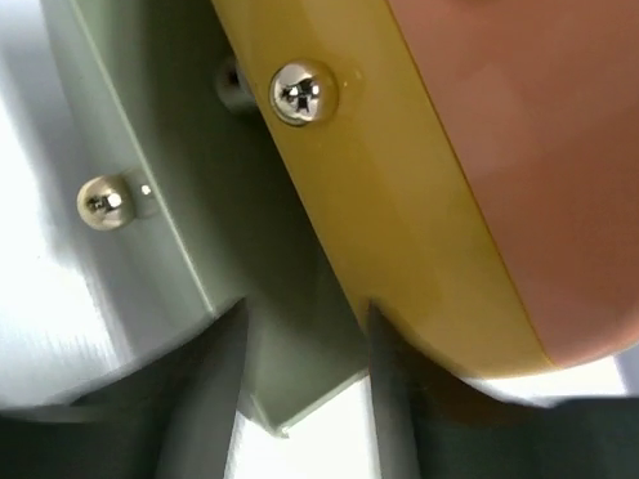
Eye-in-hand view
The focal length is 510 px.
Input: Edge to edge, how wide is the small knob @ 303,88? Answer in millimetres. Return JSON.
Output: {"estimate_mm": 22}
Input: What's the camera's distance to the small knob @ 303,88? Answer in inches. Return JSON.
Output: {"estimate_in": 6.1}
